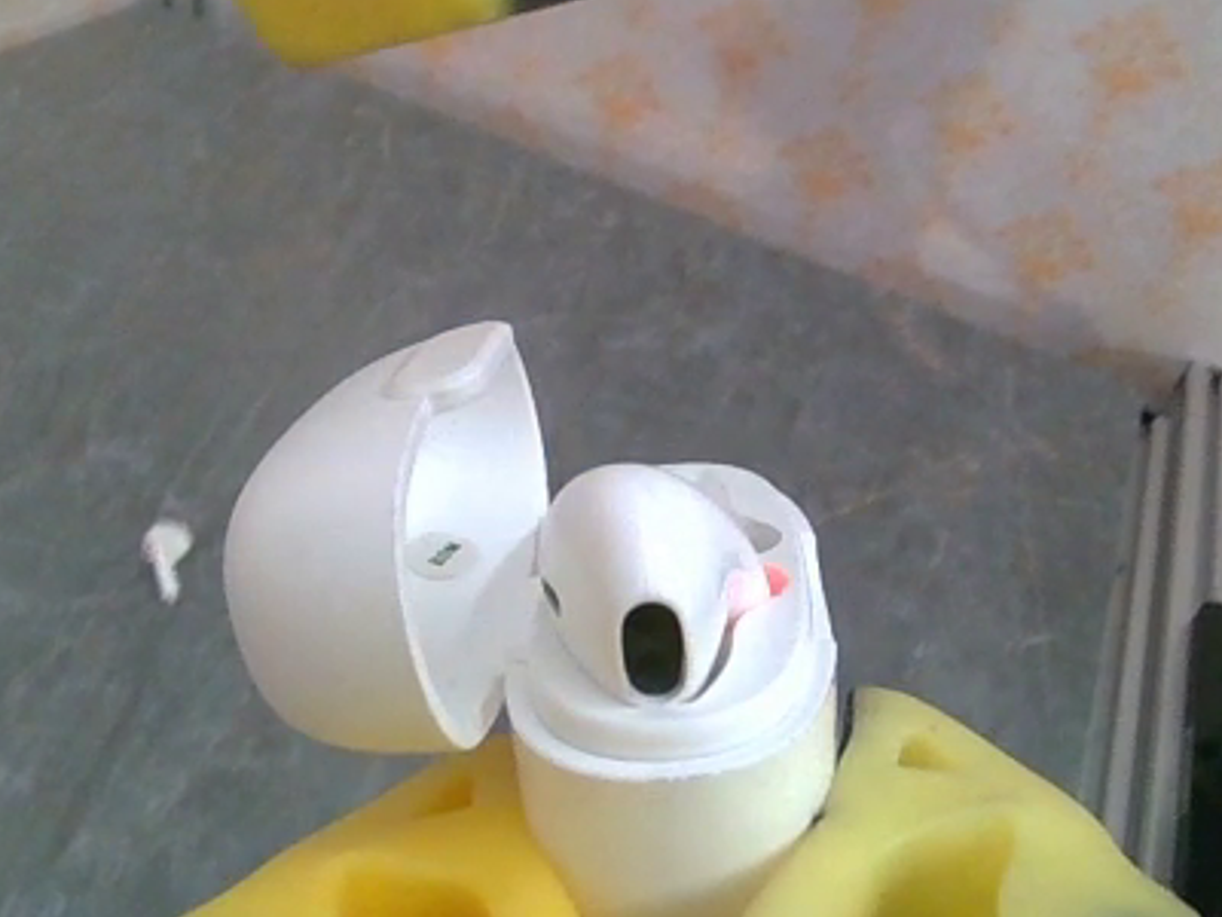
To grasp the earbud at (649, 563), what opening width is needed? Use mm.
13 millimetres
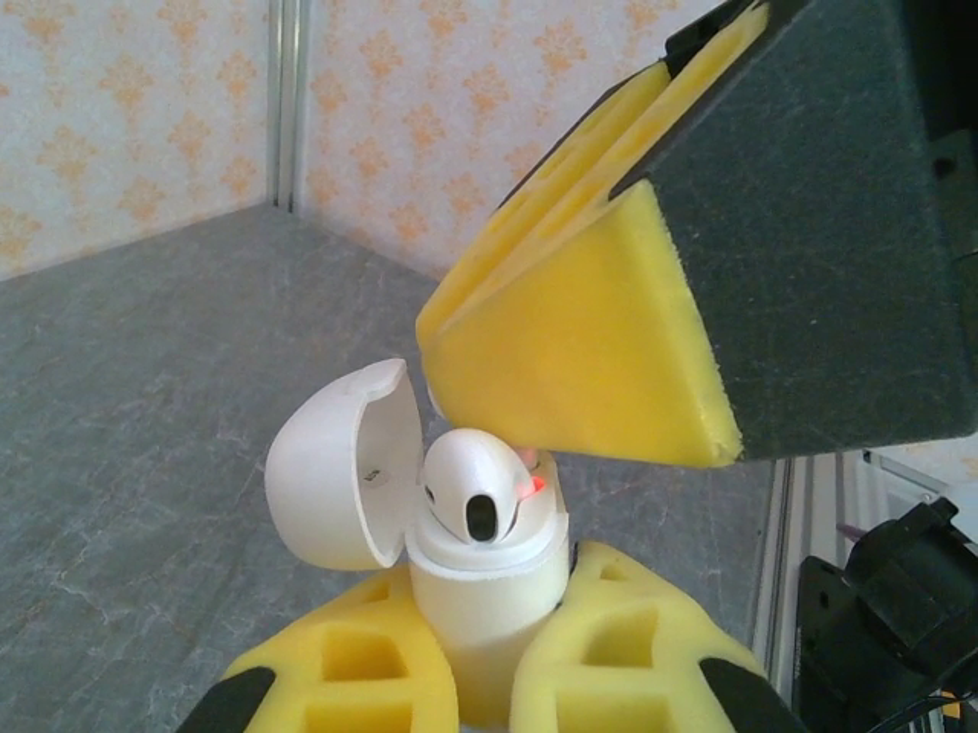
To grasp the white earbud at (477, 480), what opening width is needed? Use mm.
13 millimetres
